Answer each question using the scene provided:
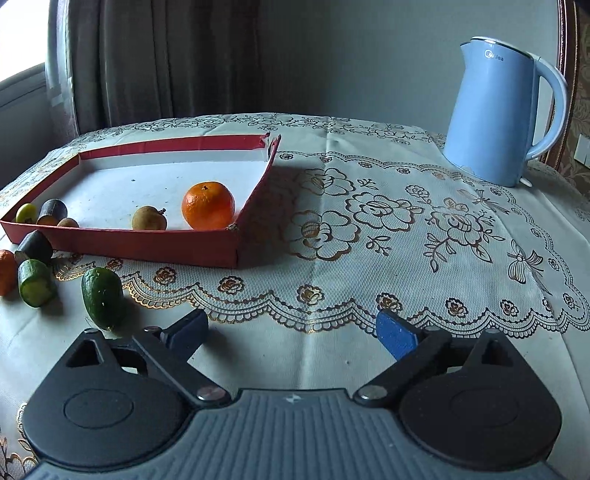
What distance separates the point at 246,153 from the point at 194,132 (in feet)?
0.622

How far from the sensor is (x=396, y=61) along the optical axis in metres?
0.804

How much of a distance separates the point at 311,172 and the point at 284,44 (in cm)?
104.8

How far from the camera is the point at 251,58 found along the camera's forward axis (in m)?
1.073

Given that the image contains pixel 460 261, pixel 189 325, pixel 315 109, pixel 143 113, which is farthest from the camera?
pixel 315 109

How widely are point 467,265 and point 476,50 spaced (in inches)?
13.95

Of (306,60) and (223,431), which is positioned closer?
(223,431)

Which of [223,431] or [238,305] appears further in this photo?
[238,305]

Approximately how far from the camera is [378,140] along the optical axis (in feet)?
1.423

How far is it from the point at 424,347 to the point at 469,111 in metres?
0.423

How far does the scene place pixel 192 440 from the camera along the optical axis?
4.0 centimetres

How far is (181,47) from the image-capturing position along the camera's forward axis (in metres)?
0.739

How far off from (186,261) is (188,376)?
0.140m

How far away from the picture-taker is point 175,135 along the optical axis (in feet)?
1.487

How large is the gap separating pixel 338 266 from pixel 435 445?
16.3cm

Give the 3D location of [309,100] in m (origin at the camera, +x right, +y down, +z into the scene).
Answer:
(0.075, -0.634, 1.087)

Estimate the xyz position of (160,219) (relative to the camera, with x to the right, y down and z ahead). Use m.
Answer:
(-0.107, -0.022, 0.207)

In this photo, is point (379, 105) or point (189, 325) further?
point (379, 105)

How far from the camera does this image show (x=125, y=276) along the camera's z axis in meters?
0.184

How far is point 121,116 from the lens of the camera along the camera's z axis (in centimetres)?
67.7

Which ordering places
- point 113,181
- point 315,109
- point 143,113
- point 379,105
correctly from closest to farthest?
1. point 113,181
2. point 143,113
3. point 379,105
4. point 315,109

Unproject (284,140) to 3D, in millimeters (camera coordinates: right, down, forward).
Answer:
(-12, -167, 415)

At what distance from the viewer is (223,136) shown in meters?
0.319
